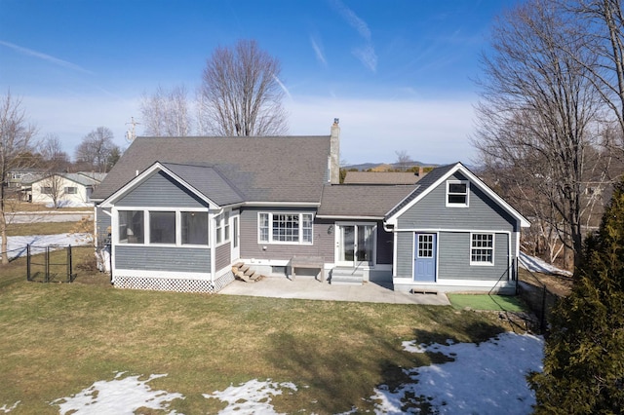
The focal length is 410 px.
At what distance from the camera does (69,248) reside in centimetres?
1764

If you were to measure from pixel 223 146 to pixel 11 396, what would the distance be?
1607 cm

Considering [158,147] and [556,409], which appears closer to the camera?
[556,409]

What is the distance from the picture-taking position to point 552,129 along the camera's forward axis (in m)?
17.4

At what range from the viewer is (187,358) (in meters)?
10.4

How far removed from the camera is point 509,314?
13414 mm

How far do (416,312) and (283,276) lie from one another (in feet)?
22.8

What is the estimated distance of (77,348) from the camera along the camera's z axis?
11016 millimetres

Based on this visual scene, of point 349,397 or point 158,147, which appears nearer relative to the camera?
point 349,397

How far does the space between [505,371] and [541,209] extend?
15.3 meters

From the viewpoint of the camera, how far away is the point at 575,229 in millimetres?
17172

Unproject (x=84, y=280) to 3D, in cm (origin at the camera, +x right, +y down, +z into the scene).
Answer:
(-996, 318, 1784)

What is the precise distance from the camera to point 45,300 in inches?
592

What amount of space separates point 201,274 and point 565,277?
1679 centimetres

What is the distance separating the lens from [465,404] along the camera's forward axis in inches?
321

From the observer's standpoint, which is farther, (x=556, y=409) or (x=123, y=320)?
(x=123, y=320)

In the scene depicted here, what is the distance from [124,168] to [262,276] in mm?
9998

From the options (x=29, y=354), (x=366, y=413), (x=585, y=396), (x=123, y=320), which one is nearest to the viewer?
(x=585, y=396)

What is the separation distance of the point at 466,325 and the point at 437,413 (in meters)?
5.47

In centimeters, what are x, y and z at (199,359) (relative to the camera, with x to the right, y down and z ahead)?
(-286, 387, 1034)

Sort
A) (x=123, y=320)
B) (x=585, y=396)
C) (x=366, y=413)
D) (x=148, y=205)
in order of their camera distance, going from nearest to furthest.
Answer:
1. (x=585, y=396)
2. (x=366, y=413)
3. (x=123, y=320)
4. (x=148, y=205)

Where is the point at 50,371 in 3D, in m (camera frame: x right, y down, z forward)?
(-6.19, 3.88, 9.64)

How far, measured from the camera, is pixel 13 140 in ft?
65.8
